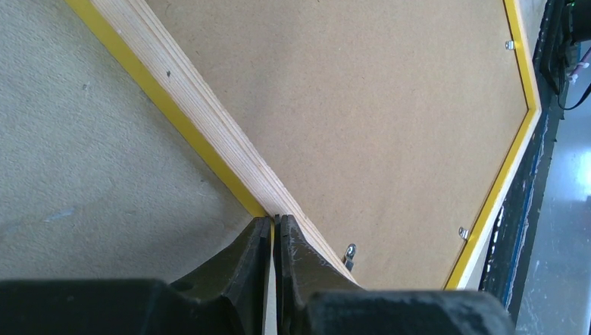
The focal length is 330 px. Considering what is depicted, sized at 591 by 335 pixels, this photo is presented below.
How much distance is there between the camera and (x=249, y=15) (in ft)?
0.479

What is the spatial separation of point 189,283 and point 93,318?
4.5cm

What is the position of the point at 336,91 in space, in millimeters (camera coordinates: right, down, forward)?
(23, -42, 182)

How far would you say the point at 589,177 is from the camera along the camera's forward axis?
606 millimetres

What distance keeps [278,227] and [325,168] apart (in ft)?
0.169

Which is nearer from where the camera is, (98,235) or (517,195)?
(98,235)

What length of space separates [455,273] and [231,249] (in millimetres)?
245

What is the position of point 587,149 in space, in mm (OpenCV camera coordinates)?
(523, -32, 583)

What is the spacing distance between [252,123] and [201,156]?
27 mm

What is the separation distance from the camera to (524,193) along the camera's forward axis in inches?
15.84

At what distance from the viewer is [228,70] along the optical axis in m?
0.140

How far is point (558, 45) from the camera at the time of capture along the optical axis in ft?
1.396

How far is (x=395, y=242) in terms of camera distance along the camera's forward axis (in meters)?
0.225

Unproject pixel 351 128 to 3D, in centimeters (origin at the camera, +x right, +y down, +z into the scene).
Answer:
(3.2, -2.3, 19.1)

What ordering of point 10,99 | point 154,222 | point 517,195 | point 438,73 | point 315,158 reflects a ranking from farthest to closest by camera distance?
1. point 517,195
2. point 438,73
3. point 315,158
4. point 154,222
5. point 10,99

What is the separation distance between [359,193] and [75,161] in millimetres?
145

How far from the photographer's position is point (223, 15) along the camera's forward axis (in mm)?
138

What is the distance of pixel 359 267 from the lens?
7.98 inches

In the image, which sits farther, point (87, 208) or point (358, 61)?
point (358, 61)

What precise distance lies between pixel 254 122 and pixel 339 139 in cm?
5.7

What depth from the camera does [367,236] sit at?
0.674ft

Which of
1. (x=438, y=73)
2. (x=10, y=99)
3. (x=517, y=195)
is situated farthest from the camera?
(x=517, y=195)

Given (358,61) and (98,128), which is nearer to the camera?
(98,128)
